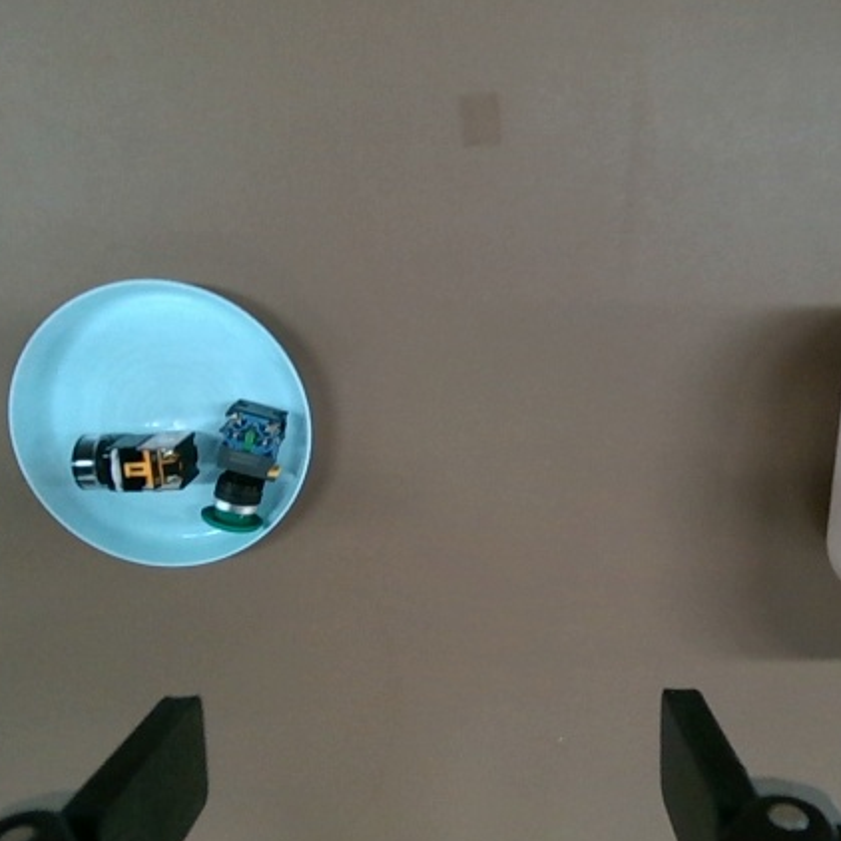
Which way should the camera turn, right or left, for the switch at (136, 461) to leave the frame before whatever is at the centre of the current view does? right
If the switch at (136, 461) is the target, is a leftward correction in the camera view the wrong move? no
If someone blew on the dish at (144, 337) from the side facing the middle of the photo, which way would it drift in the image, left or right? left
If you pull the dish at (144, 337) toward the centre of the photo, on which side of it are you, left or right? right
